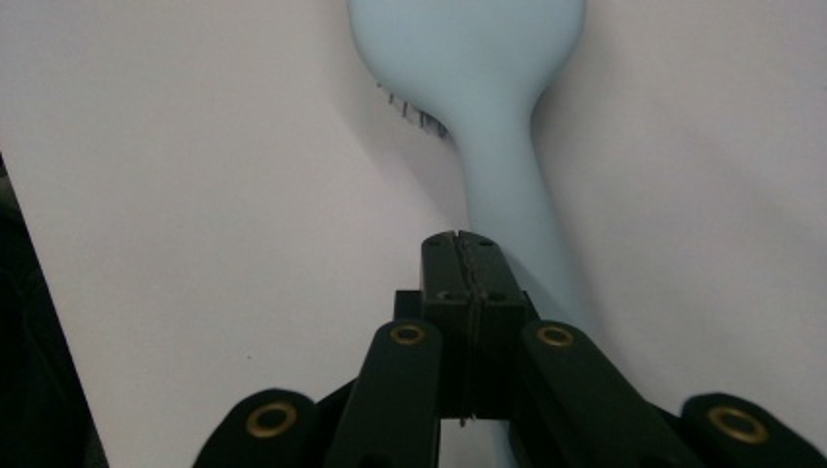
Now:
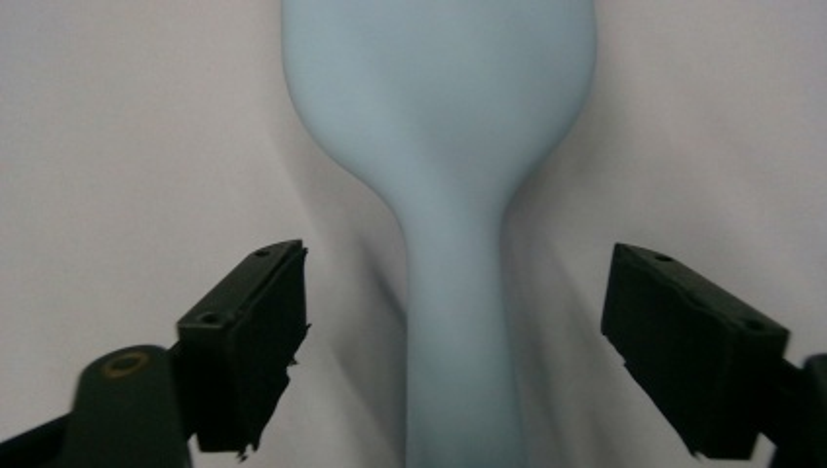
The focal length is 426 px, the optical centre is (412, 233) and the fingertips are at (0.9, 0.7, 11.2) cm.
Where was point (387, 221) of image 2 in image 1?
[437, 157]
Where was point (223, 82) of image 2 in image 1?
[294, 73]
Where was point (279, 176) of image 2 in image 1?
[345, 135]
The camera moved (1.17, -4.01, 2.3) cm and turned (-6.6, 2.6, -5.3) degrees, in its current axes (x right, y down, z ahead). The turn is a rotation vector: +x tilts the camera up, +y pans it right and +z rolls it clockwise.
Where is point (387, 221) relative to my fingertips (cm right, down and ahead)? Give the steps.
Match in image 1: (437, 157)
Lens distortion: small
With the camera's turn undone = (437, 157) rotated by (6.6, -2.6, 5.3) degrees = (427, 107)
Parallax in y = 107 - 221 = -114 px
Pixels from centre = 107 - 233 = -126 px
Depth = (focal length * move down - pixels from centre * move ahead) / parallax = (426 * (-4.01) - (-126) * 2.3) / (-114) = (-1708.26 - (-289.8)) / (-114) = -1418.46 / (-114) = 12.4 cm
Right of the camera = (x - centre x) * depth / focal length = (387 - 412) * 12.4 / 426 = -0.7 cm
Down from the camera = (y - centre y) * depth / focal length = (221 - 233) * 12.4 / 426 = -0.3 cm
From the fingertips = (right, down, depth) - fingertips = (-0.7, -0.3, 12.4) - (0.9, 0.7, 11.2) = (-1.6, -1.0, 1.2) cm
Between the fingers? no
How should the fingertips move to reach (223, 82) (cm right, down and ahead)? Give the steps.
Match in image 1: (294, 73)
Lens distortion: small
With the camera's turn undone = (294, 73) rotated by (6.6, -2.6, 5.3) degrees = (285, -1)
Parallax in y = -1 - 82 = -83 px
Pixels from centre = -1 - 233 = -234 px
Depth = (focal length * move down - pixels from centre * move ahead) / parallax = (426 * (-4.01) - (-234) * 2.3) / (-83) = (-1708.26 - (-538.2)) / (-83) = -1170.06 / (-83) = 14.1 cm
Right of the camera = (x - centre x) * depth / focal length = (223 - 412) * 14.1 / 426 = -6.3 cm
Down from the camera = (y - centre y) * depth / focal length = (82 - 233) * 14.1 / 426 = -5.0 cm
From the fingertips = (right, down, depth) - fingertips = (-6.3, -5.0, 14.1) - (0.9, 0.7, 11.2) = (-7.2, -5.7, 2.9) cm
Between the fingers? no
